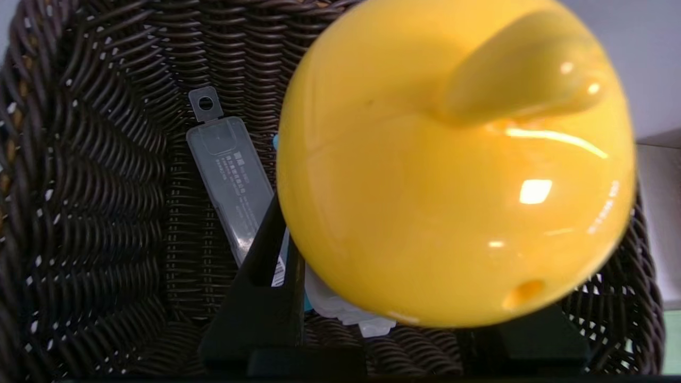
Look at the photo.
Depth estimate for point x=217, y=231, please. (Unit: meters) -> Point x=217, y=231 sits about 0.21 m away.
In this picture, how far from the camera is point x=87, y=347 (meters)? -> 0.14 m.
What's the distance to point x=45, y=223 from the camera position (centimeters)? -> Roughly 12 cm from the viewpoint.
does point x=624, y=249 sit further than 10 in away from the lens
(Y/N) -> N
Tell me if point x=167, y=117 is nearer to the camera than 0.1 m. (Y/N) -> N
